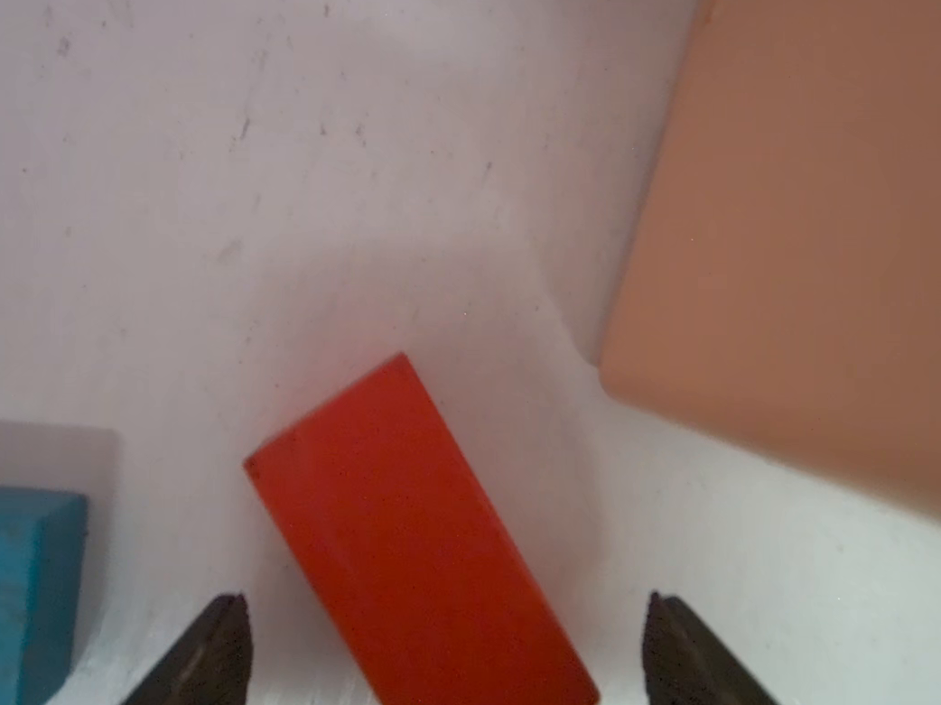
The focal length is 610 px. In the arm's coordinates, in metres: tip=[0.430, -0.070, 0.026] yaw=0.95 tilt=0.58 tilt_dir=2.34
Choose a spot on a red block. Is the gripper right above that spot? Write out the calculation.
Red block: at (368, 488)
Spot straight below the gripper: (441, 632)
Gap right in the image ≈ -0.012 m
Gap up in the image ≈ 0.021 m
Image right, in the arm's axes = (cos(yaw), sin(yaw)) = (cos(0.95), sin(0.95)) = (0.582, 0.813)
Image up, in the arm's axes = (-sin(yaw), cos(yaw)) = (-0.813, 0.582)
Move = gap right × image right + gap up × image up = -0.012 × (0.582, 0.813) + 0.021 × (-0.813, 0.582) = (-0.024, 0.002) m
Goal = tip + move = (0.430, -0.070) + (-0.024, 0.002) = (0.406, -0.068) m
Distance to move = √((-0.024)² + 0.002²) = 0.024 m
Lined up (within 0.02 m)? 0.024 ≥ 0.02, so no
